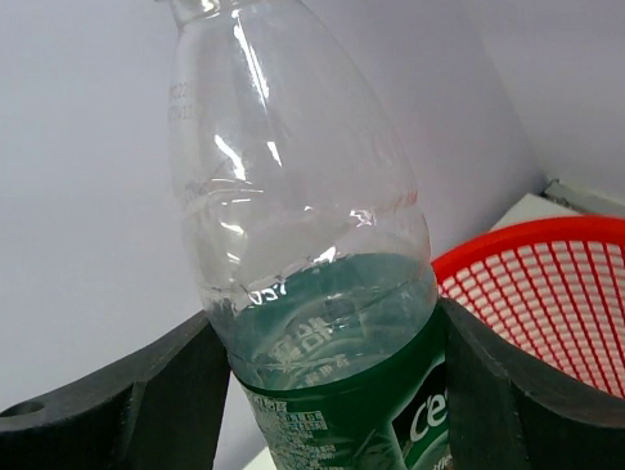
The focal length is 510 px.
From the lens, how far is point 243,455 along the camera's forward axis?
67.3cm

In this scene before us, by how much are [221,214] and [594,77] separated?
1.559 ft

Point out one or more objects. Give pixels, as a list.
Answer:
- red mesh bin (608, 305)

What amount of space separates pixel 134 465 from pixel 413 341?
63 mm

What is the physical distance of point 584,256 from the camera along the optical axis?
30.8cm

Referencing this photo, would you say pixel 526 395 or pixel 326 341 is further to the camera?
pixel 326 341

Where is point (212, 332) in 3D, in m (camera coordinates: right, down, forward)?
(-0.024, 0.024, 0.127)

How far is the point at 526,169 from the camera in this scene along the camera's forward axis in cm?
66.2

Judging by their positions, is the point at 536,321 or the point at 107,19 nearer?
the point at 536,321

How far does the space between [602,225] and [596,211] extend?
0.331m

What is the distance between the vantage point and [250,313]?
4.62 inches

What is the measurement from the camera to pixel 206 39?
4.41 inches

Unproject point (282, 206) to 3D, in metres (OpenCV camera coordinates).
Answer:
(-0.007, -0.006, 0.115)

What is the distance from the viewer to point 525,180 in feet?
2.194

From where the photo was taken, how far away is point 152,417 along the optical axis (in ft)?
0.297

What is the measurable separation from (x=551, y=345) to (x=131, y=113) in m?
0.414

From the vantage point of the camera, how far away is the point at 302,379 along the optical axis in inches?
4.41

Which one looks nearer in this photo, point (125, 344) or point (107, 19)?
point (107, 19)
